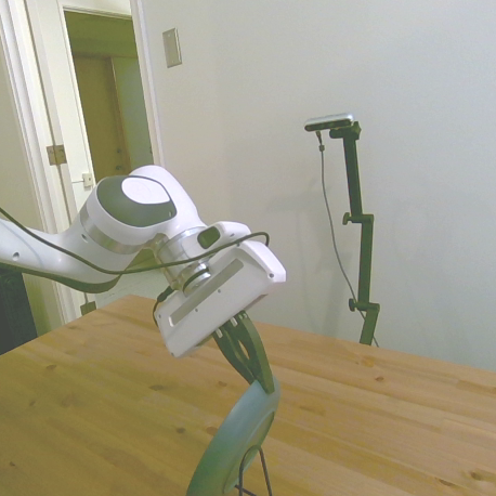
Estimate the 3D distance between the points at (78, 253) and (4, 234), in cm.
9.1
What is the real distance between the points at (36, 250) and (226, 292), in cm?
24.8
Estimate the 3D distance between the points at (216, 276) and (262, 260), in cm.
7.4
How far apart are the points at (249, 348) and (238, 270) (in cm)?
9.7
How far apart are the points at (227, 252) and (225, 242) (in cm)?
1.4
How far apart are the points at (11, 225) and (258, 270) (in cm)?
31.3
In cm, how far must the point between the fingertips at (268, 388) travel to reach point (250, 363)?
3.6
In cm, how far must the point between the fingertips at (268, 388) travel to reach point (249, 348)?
5.3
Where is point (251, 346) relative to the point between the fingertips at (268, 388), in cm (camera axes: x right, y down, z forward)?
-1.9, -5.1, 0.3
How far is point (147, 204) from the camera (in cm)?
52.0
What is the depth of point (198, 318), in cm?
56.1
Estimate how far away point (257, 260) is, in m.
0.507
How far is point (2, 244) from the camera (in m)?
0.505
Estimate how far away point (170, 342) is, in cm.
59.0
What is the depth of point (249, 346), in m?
0.521
